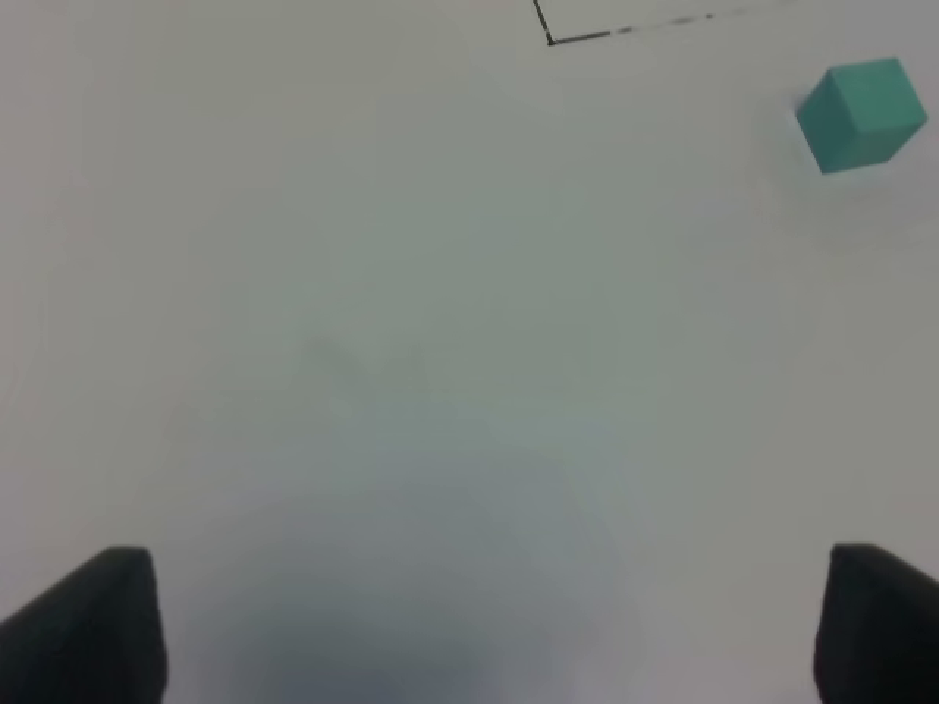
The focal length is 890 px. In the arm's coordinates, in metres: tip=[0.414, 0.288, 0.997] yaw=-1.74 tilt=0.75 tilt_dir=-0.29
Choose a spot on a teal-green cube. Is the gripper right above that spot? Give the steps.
Teal-green cube: at (861, 113)
Where the gripper would land: (414, 642)
Offset right in the picture ≈ 0.214 m
Offset up in the picture ≈ 0.245 m
Picture right, in the arm's axes = (cos(yaw), sin(yaw)) = (cos(-1.74), sin(-1.74)) = (-0.168, -0.986)
Picture up, in the arm's axes = (-sin(yaw), cos(yaw)) = (0.986, -0.168)
Move = offset right × picture right + offset up × picture up = 0.214 × (-0.168, -0.986) + 0.245 × (0.986, -0.168) = (0.206, -0.252) m
Goal = tip + move = (0.414, 0.288) + (0.206, -0.252) = (0.620, 0.036) m
Length of the move = √(0.206² + (-0.252)²) = 0.325 m
Lined up (within 0.02 m)? 0.325 ≥ 0.02, so no
